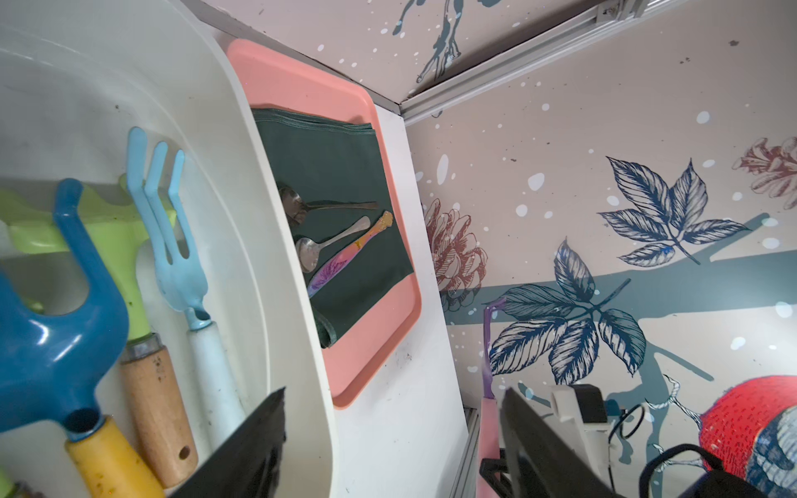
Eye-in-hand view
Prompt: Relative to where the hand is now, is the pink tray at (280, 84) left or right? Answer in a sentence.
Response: In the photo, the pink tray at (280, 84) is found to the left of the gripper.

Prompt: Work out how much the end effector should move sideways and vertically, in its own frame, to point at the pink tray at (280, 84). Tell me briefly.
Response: You'd move 0.130 m to the left and 0.096 m up.

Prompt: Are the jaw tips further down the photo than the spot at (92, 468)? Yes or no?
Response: No.

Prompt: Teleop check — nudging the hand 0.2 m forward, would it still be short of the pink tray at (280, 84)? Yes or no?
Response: yes

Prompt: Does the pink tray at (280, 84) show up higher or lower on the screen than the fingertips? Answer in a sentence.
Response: In the photo, the pink tray at (280, 84) appears higher than the fingertips.

